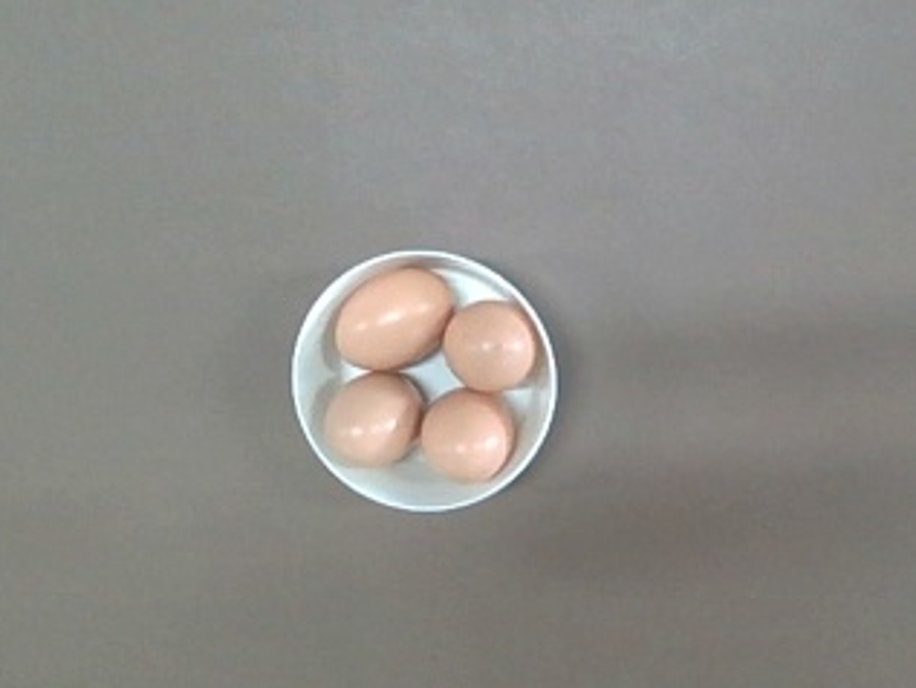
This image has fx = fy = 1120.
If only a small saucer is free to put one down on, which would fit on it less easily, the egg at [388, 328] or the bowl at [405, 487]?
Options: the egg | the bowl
the bowl

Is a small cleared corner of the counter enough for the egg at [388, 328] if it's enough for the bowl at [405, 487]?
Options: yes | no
yes

